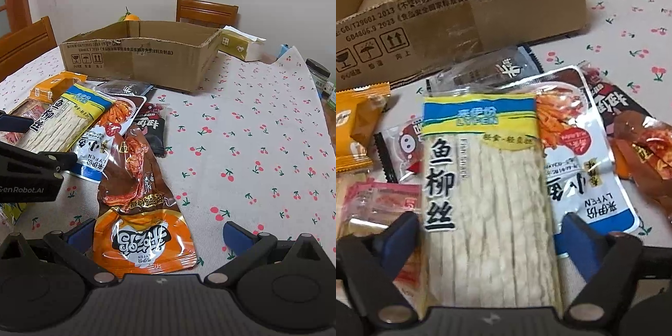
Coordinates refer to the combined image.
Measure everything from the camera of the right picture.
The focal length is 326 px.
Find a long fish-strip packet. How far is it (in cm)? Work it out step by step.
Position in the image: (487, 192)
Endpoints: (420, 208), (549, 197)
Size in pixels = √((549 - 420)² + (208 - 197)²) = 129 px
Actual size ≈ 6.1 cm
Depth = focal length × actual size / size in pixels = 326 × 6.1 / 129 = 15.4 cm
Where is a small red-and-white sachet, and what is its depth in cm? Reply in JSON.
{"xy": [402, 148], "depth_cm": 22.0}
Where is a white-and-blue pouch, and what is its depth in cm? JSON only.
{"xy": [586, 161], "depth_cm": 17.4}
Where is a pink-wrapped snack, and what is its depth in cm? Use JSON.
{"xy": [381, 203], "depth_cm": 16.9}
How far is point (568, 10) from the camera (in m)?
0.255
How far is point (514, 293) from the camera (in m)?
0.126
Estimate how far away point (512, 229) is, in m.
0.143
